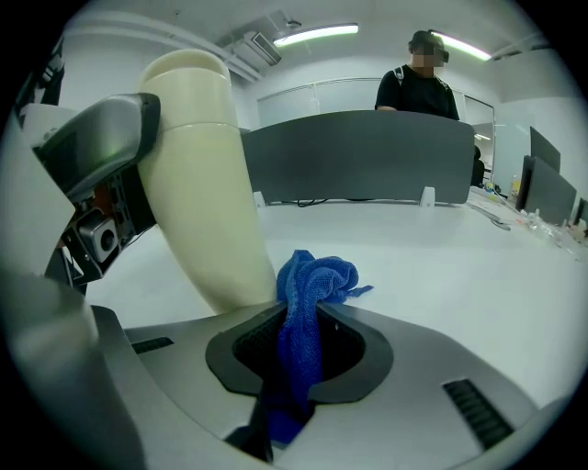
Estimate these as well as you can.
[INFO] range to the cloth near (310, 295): 9.6 centimetres
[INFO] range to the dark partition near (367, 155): 31.6 centimetres
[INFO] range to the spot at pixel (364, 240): 24.1 centimetres
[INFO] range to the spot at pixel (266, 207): 49.1 centimetres
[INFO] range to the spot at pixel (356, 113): 26.7 centimetres
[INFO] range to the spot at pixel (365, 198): 38.3 centimetres
